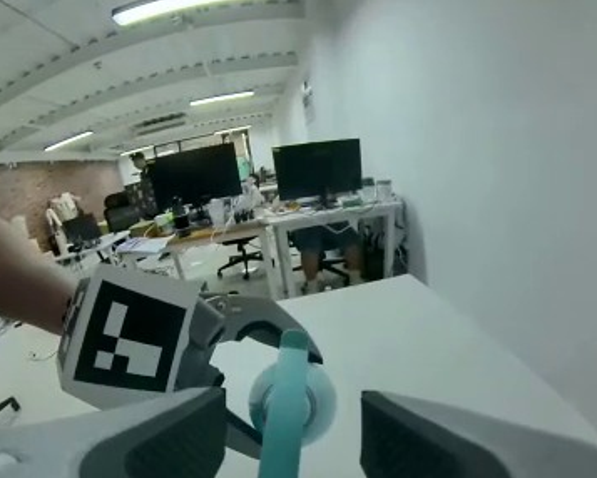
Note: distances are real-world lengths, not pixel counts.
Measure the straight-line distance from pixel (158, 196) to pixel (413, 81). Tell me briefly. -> approx 1.77m
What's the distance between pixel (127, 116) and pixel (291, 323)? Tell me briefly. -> approx 5.98m
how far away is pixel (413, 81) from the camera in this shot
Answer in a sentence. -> I'd say 1.35m.
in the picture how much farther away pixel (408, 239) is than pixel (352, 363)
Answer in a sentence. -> The gap is 1.37m.
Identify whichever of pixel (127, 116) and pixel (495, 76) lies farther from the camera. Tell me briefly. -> Looks like pixel (127, 116).
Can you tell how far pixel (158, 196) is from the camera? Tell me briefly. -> Close to 1.54m.
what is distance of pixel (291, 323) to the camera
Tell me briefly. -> Looks like 0.21m.
